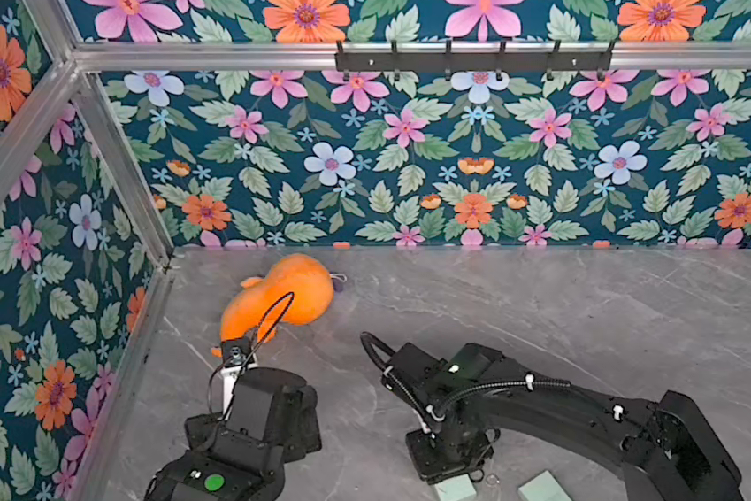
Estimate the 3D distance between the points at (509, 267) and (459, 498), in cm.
47.6
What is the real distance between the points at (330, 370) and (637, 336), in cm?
52.3
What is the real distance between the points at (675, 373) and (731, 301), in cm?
20.1
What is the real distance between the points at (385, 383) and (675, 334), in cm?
57.9
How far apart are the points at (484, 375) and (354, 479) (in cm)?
36.4
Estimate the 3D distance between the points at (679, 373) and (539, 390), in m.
0.527
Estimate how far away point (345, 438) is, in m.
0.985
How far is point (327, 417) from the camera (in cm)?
100.6
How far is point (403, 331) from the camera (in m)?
1.141
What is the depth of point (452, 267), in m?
1.210
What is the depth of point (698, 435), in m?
0.563
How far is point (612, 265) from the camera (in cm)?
121.9
